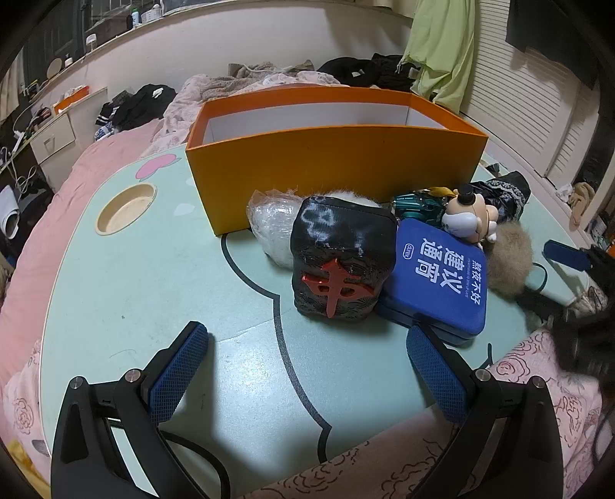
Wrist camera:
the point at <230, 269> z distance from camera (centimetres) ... 14
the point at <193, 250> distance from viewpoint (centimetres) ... 15
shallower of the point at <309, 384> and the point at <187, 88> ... point at <309, 384>
